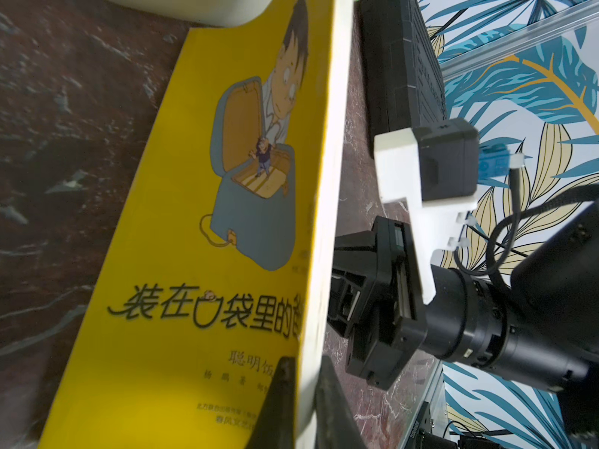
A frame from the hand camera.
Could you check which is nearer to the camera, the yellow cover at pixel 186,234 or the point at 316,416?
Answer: point at 316,416
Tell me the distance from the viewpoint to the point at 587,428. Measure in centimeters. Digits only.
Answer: 14.7
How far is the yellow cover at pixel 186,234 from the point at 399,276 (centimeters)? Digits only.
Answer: 12.8
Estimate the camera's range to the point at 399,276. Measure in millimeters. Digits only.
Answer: 161
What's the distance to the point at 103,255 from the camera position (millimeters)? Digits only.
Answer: 125
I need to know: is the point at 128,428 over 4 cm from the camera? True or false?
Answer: True.
